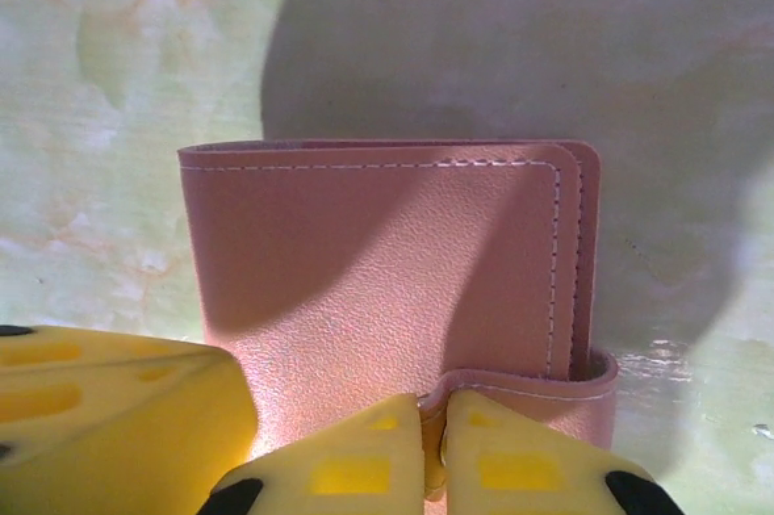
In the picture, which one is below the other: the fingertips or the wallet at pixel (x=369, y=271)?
The fingertips appear below the wallet at pixel (x=369, y=271) in the picture.
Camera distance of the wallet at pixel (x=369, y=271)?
It's roughly 10.2cm from the lens.
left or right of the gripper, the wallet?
Going by the photo, left.
